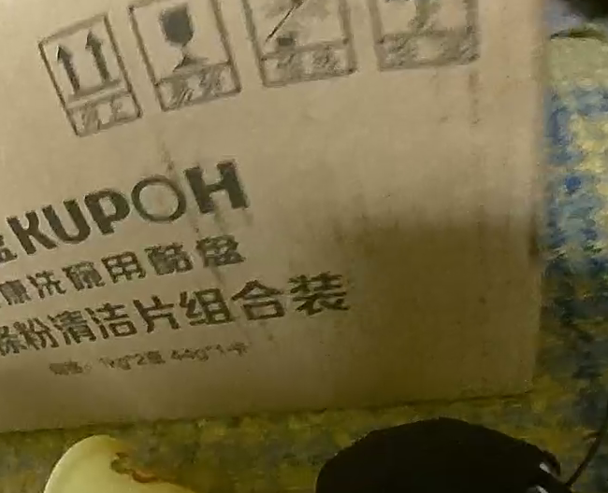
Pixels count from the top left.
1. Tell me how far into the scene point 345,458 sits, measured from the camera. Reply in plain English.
The depth of point 345,458 is 0.098 m.
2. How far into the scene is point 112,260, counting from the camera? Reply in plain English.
Looking through the camera, point 112,260 is about 0.137 m away.
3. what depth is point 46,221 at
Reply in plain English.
The distance between the lens and point 46,221 is 0.130 m.
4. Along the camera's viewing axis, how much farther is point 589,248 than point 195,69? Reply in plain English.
From the viewpoint, point 589,248 is farther than point 195,69 by approximately 0.100 m.
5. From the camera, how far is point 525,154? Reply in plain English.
Point 525,154 appears at a camera distance of 0.105 m.
